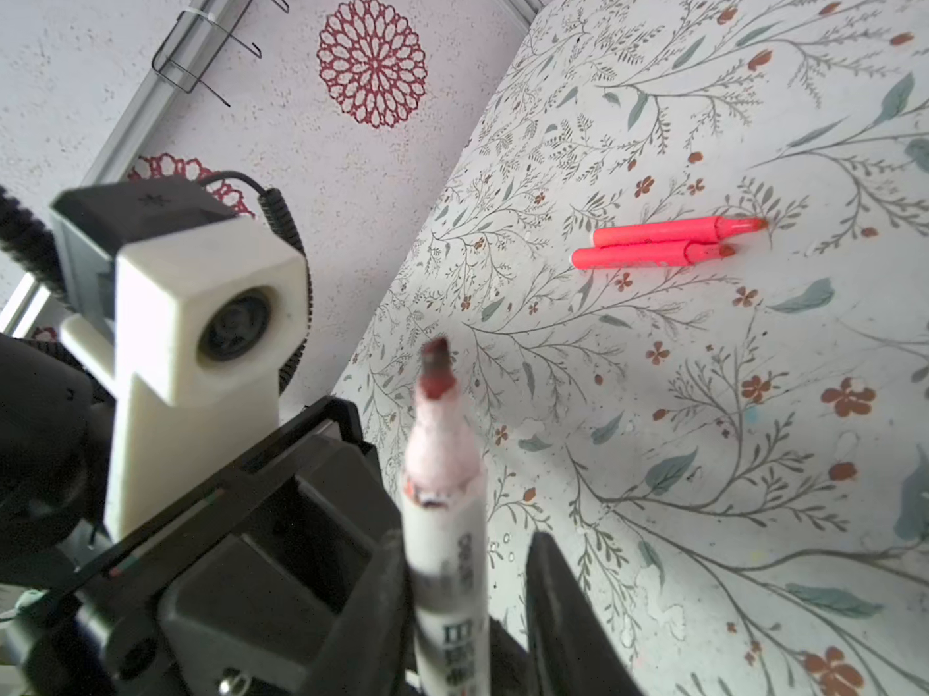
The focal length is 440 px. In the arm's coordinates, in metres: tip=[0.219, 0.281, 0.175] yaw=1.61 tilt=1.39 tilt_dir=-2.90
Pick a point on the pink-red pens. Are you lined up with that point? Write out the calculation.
Pink-red pens: pixel (662, 251)
Spot straight below the gripper: (783, 667)
Offset right in the image ≈ 0.037 m (as if seen from straight overhead; perspective puts the point's pixel left of the landing spot)
Offset up in the image ≈ 0.191 m
Image right, in the arm's axes = (cos(yaw), sin(yaw)) = (cos(1.61), sin(1.61)) = (-0.039, 0.999)
Image up, in the arm's axes = (-sin(yaw), cos(yaw)) = (-0.999, -0.039)
Move = offset right × image right + offset up × image up = 0.037 × (-0.039, 0.999) + 0.191 × (-0.999, -0.039) = (-0.192, 0.030) m
Goal = tip + move = (0.219, 0.281) + (-0.192, 0.030) = (0.027, 0.311) m
Length of the move = √((-0.192)² + 0.030²) = 0.194 m
Lined up (within 0.02 m)? 0.194 ≥ 0.02, so no
